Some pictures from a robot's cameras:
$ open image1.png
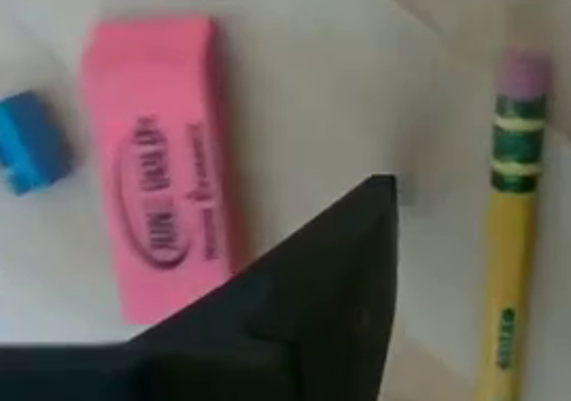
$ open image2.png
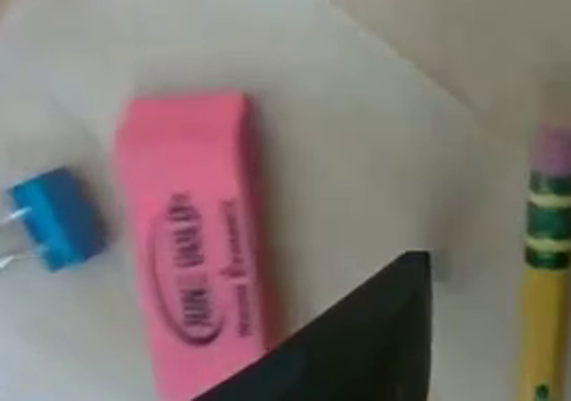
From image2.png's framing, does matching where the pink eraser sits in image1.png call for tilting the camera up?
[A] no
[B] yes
A
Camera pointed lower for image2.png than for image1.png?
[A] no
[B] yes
A
